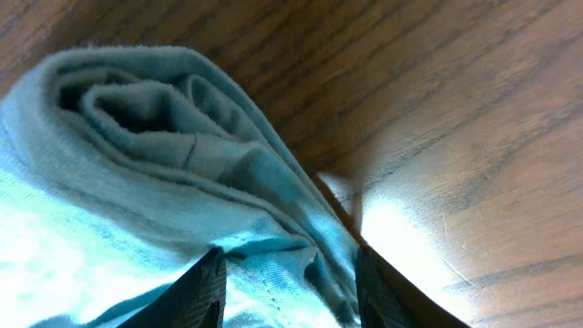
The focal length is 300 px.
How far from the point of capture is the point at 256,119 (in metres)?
0.08

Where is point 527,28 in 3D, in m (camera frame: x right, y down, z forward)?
(0.057, -0.032, 0.069)

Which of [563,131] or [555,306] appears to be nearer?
[563,131]

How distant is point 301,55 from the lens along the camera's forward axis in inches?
2.90

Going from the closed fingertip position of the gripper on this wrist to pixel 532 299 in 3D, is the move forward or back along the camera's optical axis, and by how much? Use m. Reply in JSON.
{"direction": "forward", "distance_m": 0.017}

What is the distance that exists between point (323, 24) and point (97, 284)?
0.352ft

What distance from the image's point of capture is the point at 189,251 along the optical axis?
0.289 ft

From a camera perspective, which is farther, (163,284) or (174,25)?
(163,284)

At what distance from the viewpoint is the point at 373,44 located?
0.236 feet

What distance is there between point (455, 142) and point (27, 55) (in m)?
0.12

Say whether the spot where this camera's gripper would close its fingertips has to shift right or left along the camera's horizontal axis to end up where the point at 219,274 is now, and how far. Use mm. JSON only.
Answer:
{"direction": "left", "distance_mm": 20}

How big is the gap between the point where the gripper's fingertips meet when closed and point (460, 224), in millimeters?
58

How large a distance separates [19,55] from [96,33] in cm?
2.2

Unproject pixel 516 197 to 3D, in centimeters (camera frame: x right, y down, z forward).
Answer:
(7.1, 1.1, 9.1)

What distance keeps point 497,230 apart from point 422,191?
0.03m

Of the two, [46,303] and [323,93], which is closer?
[323,93]

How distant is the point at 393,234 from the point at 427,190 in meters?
0.02

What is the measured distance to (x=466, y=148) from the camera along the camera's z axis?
84mm

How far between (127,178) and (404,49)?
7.3 cm

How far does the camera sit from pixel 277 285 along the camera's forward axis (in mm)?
90

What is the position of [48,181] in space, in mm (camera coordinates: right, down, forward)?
(-55, 4, 67)

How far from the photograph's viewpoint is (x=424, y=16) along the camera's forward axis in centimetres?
6.9

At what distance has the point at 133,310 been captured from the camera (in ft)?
0.35

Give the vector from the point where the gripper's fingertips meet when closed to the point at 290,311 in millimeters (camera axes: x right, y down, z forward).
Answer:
(1, 15, 4)

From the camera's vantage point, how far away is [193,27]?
0.07m
